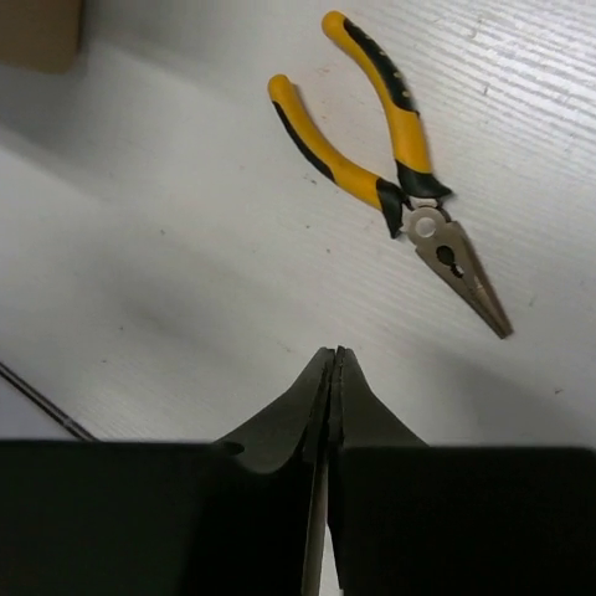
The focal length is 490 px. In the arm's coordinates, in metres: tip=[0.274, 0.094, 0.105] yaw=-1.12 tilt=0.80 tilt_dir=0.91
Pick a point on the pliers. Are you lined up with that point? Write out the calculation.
Pliers: at (440, 239)
Spot straight below the gripper: (425, 306)
Offset right in the picture ~ 0.009 m
Offset up in the picture ~ 0.033 m
Picture right, in the arm's axes = (cos(yaw), sin(yaw)) = (cos(-1.12), sin(-1.12)) = (0.436, -0.900)
Picture up, in the arm's axes = (-sin(yaw), cos(yaw)) = (0.900, 0.436)
Move = offset right * picture right + offset up * picture up = 0.009 * (0.436, -0.900) + 0.033 * (0.900, 0.436) = (0.034, 0.006) m
Target = tip + move = (0.274, 0.094) + (0.034, 0.006) = (0.308, 0.100) m
Length of the move = sqrt(0.034**2 + 0.006**2) = 0.035 m
Lined up (within 0.02 m)? 0.035 >= 0.02, so no
